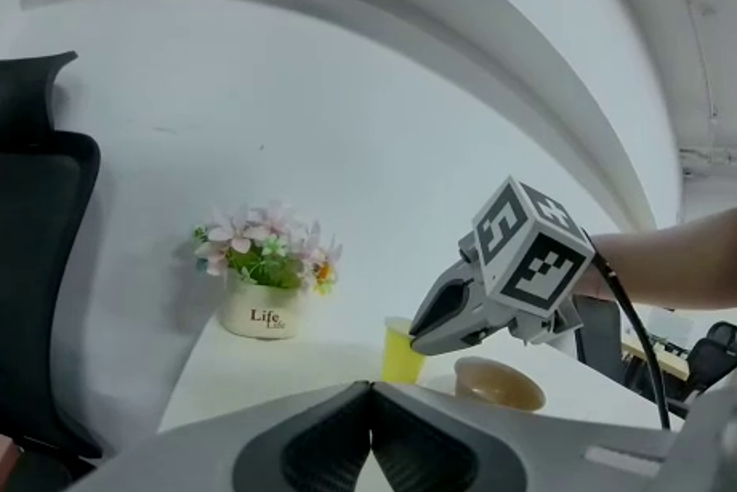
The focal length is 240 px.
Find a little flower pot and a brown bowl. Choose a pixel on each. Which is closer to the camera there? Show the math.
Little flower pot: pixel (266, 313), depth ≈ 32.3 cm
Brown bowl: pixel (519, 396), depth ≈ 24.2 cm
Depths: 24.2 < 32.3
Answer: brown bowl
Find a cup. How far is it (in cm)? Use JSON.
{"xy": [402, 364], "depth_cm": 27.9}
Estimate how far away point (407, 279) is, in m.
0.54
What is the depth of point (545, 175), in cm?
63.6
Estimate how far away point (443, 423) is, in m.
0.07
